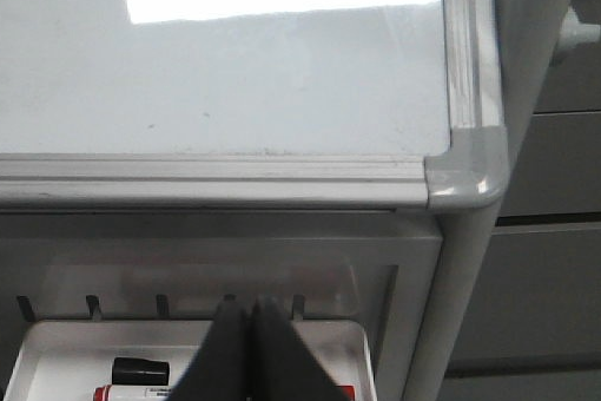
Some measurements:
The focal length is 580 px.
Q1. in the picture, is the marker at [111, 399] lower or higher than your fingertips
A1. lower

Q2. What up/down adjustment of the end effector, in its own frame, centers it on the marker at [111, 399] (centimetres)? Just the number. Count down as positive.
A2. 15.3

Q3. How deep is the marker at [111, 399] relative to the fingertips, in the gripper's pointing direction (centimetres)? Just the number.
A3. 16.4

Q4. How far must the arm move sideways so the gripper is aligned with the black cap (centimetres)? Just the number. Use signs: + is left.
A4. 6.9

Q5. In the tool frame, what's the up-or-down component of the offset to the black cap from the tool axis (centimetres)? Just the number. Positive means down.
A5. 14.8

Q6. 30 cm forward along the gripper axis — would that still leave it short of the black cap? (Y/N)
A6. N

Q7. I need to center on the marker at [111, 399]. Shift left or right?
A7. left

